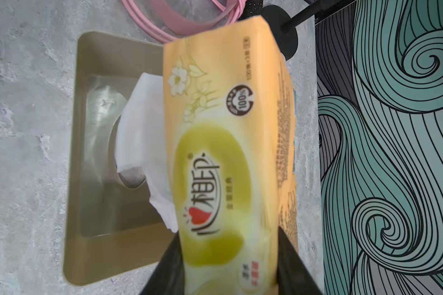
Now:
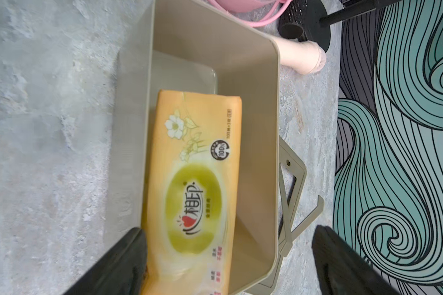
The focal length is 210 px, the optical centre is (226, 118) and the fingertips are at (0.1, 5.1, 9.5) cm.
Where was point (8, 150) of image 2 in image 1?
[0, 162]
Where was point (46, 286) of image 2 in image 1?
[32, 264]
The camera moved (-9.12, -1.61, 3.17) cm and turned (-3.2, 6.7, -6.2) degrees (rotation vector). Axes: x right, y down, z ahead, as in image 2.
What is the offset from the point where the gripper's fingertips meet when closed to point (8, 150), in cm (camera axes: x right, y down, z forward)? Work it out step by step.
In image 1: (0, 162)
Lens distortion: small
Corrected for the turn = (0, 162) rotated by (3.2, -6.7, 6.2) degrees = (-62, 126)
Shift in x = -62 - 8 = -70 px
Pixels from centre = -62 - 226 = -288 px
Depth = (focal length * move right - pixels from centre * move ahead) / shift = (210 * (-9.12) - (-288) * 3.17) / (-70) = (-1915.2 - (-912.96)) / (-70) = -1002.24 / (-70) = 14.3 cm
Right of the camera ~ -14.9 cm
Down from the camera ~ 2.0 cm
Offset = (right, down, depth) - fingertips = (-14.9, 2.0, 14.3) - (0.1, 5.1, 9.5) = (-15.0, -3.1, 4.8) cm
If I closed now, would that point be between the fingertips? no
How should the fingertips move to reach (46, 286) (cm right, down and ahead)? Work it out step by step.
In image 1: (32, 264)
Lens distortion: small
Corrected for the turn = (32, 264) rotated by (3.2, -6.7, 6.2) degrees = (-27, 240)
Shift in x = -27 - 46 = -73 px
Pixels from centre = -27 - 226 = -253 px
Depth = (focal length * move right - pixels from centre * move ahead) / shift = (210 * (-9.12) - (-253) * 3.17) / (-73) = (-1915.2 - (-802.01)) / (-73) = -1113.19 / (-73) = 15.2 cm
Right of the camera ~ -13.1 cm
Down from the camera ~ 11.4 cm
Offset = (right, down, depth) - fingertips = (-13.1, 11.4, 15.2) - (0.1, 5.1, 9.5) = (-13.2, 6.3, 5.7) cm
If I closed now, would that point be between the fingertips? no
